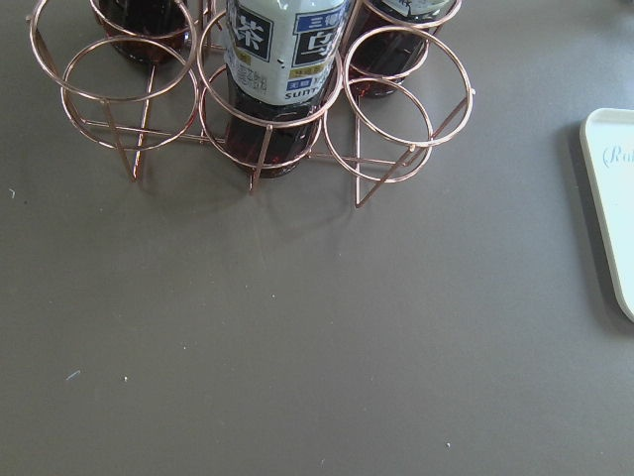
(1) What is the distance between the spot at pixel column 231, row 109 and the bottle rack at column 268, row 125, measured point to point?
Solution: 2.2 cm
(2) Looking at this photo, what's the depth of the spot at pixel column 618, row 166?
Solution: 46.4 cm
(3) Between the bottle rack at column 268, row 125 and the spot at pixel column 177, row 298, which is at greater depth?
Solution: the spot at pixel column 177, row 298
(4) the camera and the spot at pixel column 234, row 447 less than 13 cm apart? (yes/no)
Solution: no
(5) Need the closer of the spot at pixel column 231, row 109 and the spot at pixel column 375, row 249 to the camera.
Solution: the spot at pixel column 231, row 109
